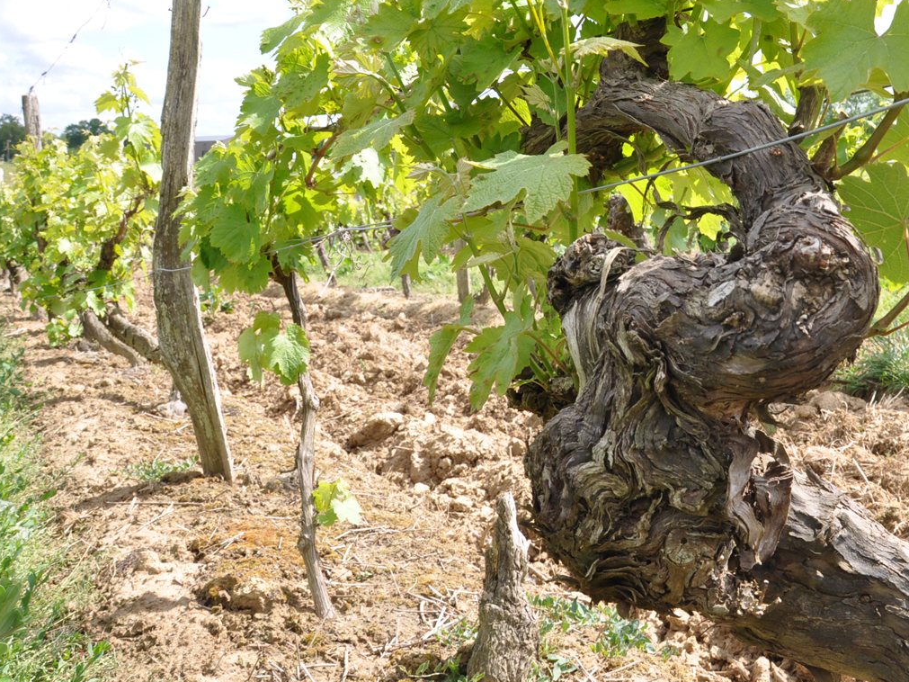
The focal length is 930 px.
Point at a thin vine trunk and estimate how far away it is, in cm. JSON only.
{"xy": [308, 462], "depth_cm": 157.8}
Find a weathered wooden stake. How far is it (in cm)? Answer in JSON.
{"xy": [173, 184], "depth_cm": 185.5}
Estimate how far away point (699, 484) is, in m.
0.872
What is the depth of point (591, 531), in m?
0.908
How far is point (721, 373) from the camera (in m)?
0.820
